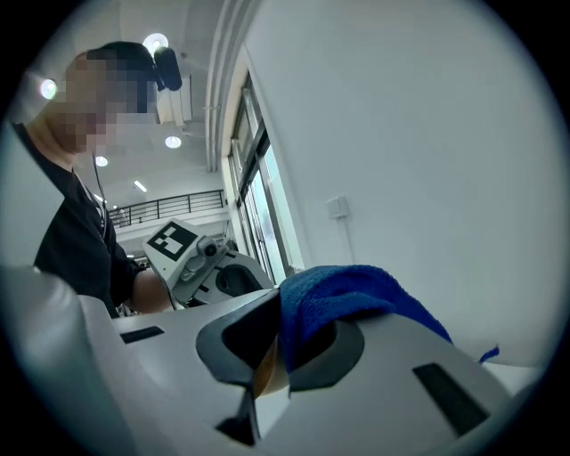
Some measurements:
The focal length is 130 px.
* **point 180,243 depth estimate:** 14.7 centimeters
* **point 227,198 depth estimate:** 429.2 centimeters
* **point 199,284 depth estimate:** 14.3 centimeters
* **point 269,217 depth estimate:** 213.7 centimeters
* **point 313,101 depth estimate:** 52.5 centimeters
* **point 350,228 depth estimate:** 53.1 centimeters
